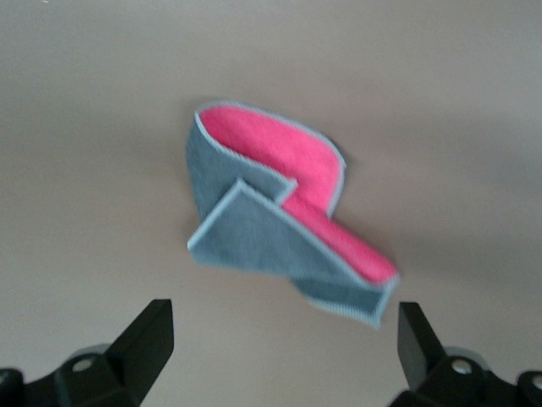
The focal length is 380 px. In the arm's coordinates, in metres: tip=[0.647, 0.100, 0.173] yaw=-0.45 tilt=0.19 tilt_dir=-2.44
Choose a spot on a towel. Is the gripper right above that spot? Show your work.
Towel: pixel (283, 224)
Where the gripper would land: (315, 185)
Error right in the picture ~ -0.025 m
Error up in the picture ~ -0.028 m
Picture right, in the arm's axes = (cos(yaw), sin(yaw)) = (cos(-0.45), sin(-0.45)) = (0.900, -0.435)
Picture up, in the arm's axes = (-sin(yaw), cos(yaw)) = (0.435, 0.900)
Move = error right * picture right + error up * picture up = -0.025 * (0.900, -0.435) + (-0.028) * (0.435, 0.900) = (-0.035, -0.014) m
New position = tip + move = (0.647, 0.100) + (-0.035, -0.014) = (0.612, 0.086) m
Length of the move = sqrt((-0.035)**2 + (-0.014)**2) = 0.038 m
Lined up (within 0.02 m)? 0.038 >= 0.02, so no
